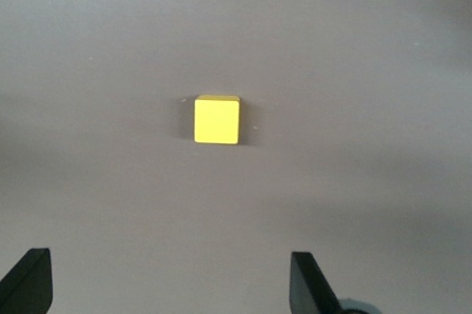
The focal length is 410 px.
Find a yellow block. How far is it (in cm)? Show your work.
Position in the image: (216, 112)
Opposite edges: (216, 142), (217, 96)
Size in the image = √((217 - 216)² + (142 - 96)²) = 46 px
True size ≈ 5.6 cm
Depth = focal length × true size / size in the image = 410 × 5.6 / 46 = 49.9 cm
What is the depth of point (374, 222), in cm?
51.7
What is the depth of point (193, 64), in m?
0.510
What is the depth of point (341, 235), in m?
0.525
